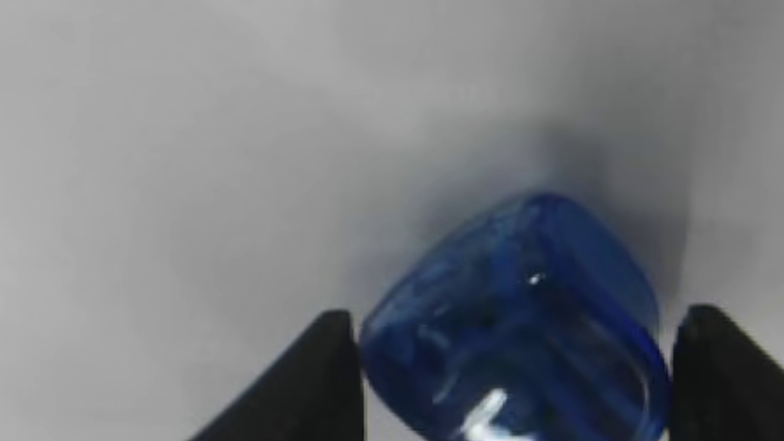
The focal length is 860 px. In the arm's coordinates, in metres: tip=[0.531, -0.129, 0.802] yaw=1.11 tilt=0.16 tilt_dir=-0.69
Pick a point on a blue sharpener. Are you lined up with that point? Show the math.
Blue sharpener: at (517, 364)
Going straight down, the gripper lands at: (512, 333)
Gap right in the image ~ 0.001 m
Gap up in the image ~ 0.000 m
Image right, in the arm's axes = (cos(yaw), sin(yaw)) = (cos(1.11), sin(1.11)) = (0.445, 0.896)
Image up, in the arm's axes = (-sin(yaw), cos(yaw)) = (-0.896, 0.445)
Move = gap right * image right + gap up * image up = 0.001 * (0.445, 0.896) + 0.000 * (-0.896, 0.445) = (0.000, 0.001) m
Target = tip + move = (0.531, -0.129) + (0.000, 0.001) = (0.531, -0.128) m
Distance to move = sqrt(0.000**2 + 0.001**2) = 0.001 m
Lined up (within 0.02 m)? 0.001 < 0.02, so yes
